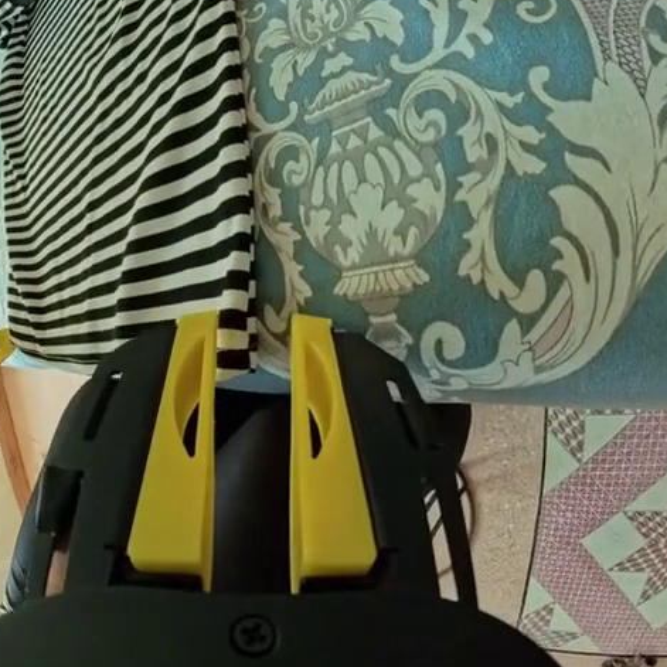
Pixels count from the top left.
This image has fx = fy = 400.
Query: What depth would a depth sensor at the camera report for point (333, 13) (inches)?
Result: roughly 6.8 inches
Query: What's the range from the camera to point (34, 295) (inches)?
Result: roughly 16.9 inches
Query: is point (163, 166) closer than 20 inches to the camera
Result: yes
